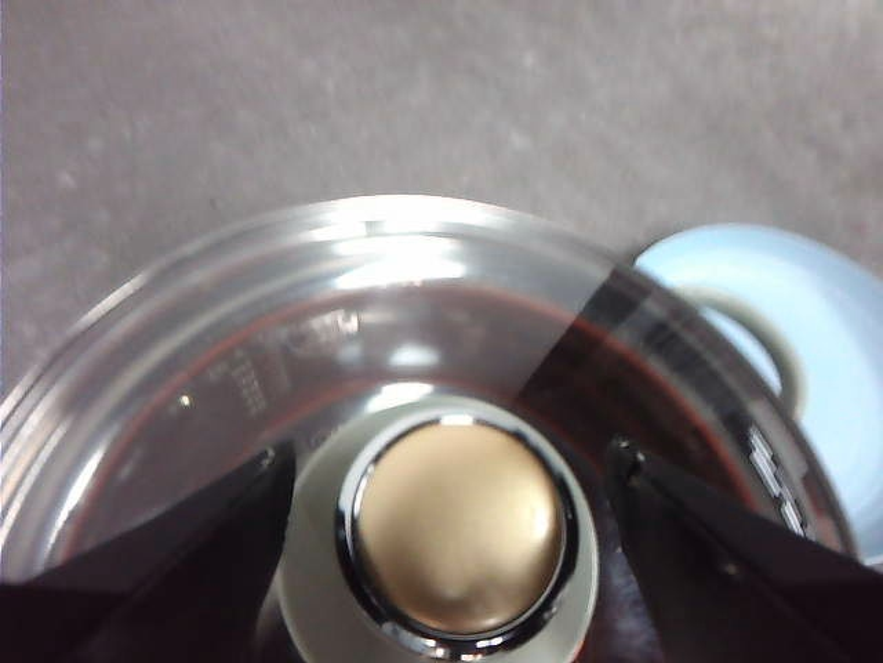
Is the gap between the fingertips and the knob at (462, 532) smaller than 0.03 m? yes
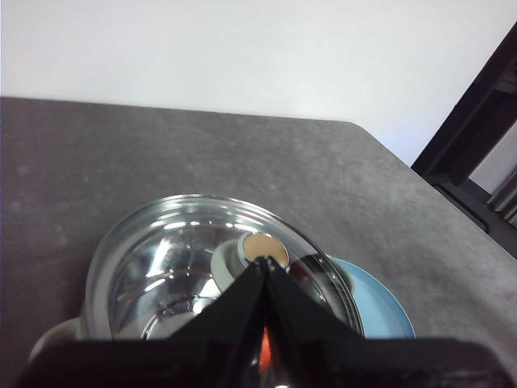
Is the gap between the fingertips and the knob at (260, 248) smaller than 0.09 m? no
